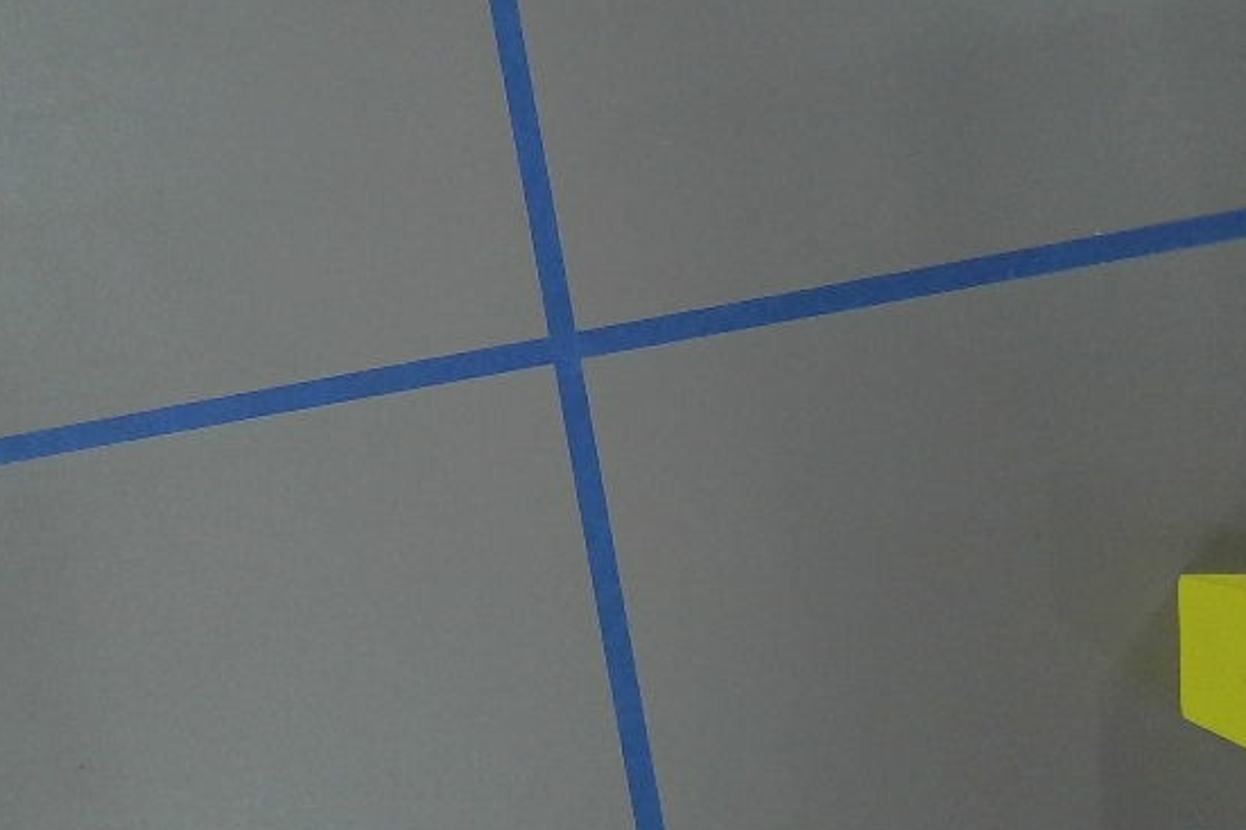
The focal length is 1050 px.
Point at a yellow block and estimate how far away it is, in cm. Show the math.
Pixel: (1222, 604)
Edges: (1224, 575), (1224, 736)
Span in pixels = 736 - 575 = 161 px
Physical span: about 5.1 cm
Distance from the camera = focal length * physical span / span in pixels = 1050 * 5.1 / 161 = 33.3 cm
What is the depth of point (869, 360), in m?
0.375
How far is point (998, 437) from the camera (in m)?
0.371
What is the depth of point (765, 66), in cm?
37.9
